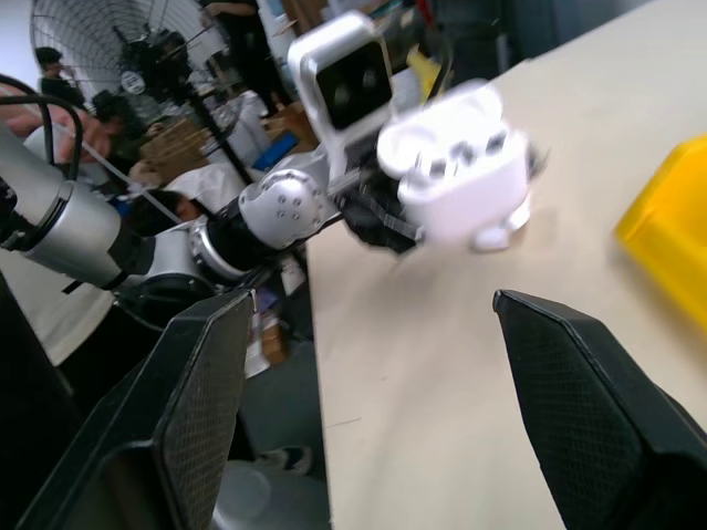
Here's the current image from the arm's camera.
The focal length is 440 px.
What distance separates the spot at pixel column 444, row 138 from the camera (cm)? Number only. 17.2
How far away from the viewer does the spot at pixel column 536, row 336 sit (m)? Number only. 0.085
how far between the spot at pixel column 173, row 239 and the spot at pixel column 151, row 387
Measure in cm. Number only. 32.9
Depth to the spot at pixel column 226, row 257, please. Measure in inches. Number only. 14.1
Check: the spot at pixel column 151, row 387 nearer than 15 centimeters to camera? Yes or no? Yes.
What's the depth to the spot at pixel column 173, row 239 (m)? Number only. 0.364
